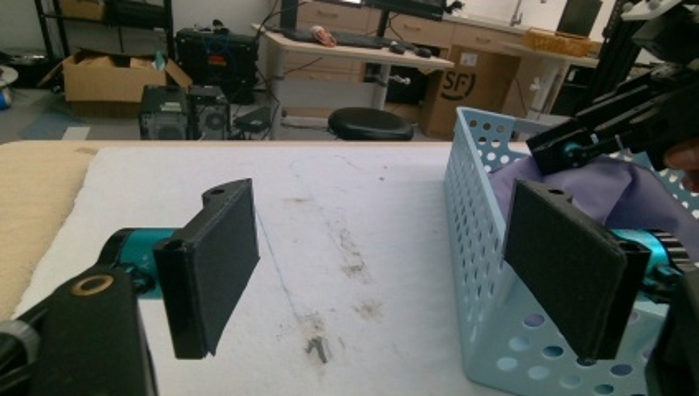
Tell me the distance between the camera and the spot at (376, 114). Use millimeters. Roughly is fine. Leave out the unit. 1393
Is the spot at (445, 205) nearer to the point the photo was taken from than the spot at (516, 281)? Answer yes or no. no
Is the spot at (305, 200) or the spot at (50, 66) the nearer one? spot at (305, 200)
How far from the camera would you say the spot at (22, 208) is, in millimeters? Roughly is fine. Leave out the unit. 286
From the camera, how far is the spot at (414, 284), in millimeters? Roughly is fine. Leave out the unit. 249
